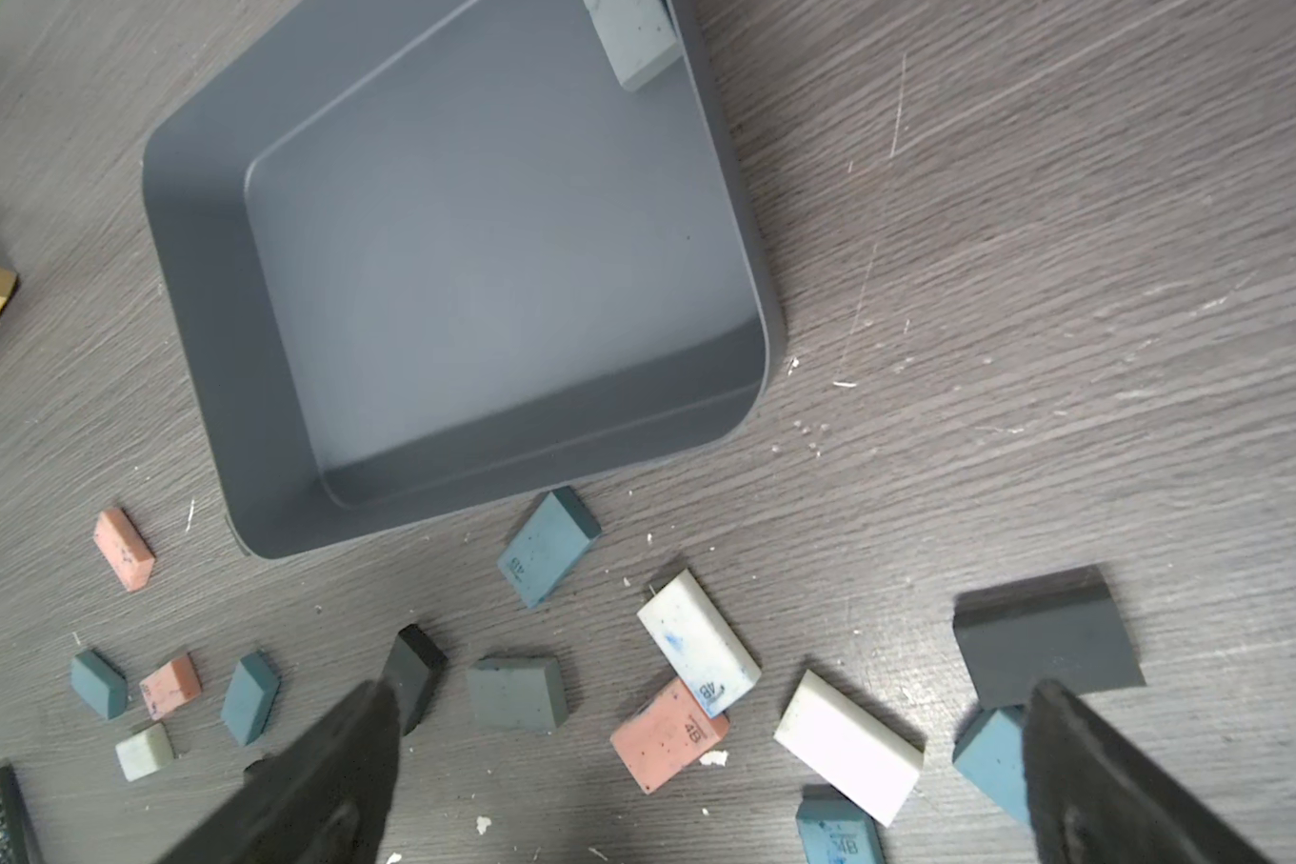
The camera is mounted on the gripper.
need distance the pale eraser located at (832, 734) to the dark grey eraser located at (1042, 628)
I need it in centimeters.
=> ~7.8 centimeters
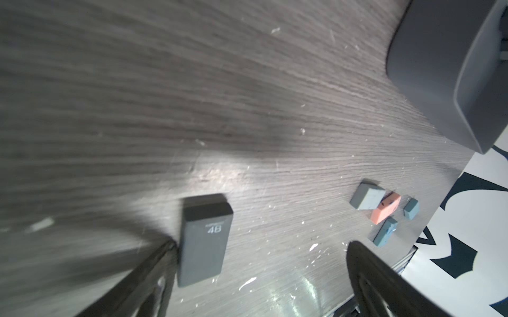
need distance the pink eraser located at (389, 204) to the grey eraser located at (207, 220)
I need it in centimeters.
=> ~24.0 centimeters
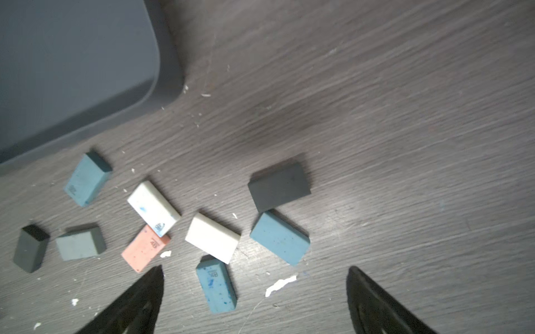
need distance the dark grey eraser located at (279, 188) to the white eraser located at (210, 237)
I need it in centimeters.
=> ~7.3 centimeters
